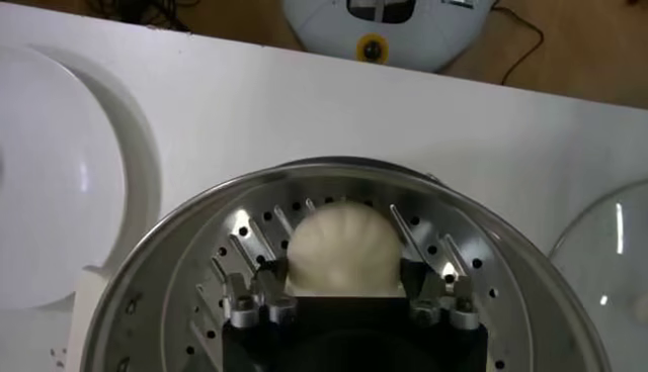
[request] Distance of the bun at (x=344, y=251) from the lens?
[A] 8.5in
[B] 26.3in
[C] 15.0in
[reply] A
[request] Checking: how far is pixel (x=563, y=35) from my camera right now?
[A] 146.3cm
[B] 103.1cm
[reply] B
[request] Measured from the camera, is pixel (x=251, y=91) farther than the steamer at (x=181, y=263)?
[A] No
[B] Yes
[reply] B
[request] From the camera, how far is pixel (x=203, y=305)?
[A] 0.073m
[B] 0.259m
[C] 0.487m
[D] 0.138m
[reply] B
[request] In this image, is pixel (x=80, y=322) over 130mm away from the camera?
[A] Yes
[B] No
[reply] A
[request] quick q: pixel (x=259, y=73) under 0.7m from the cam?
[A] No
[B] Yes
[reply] B
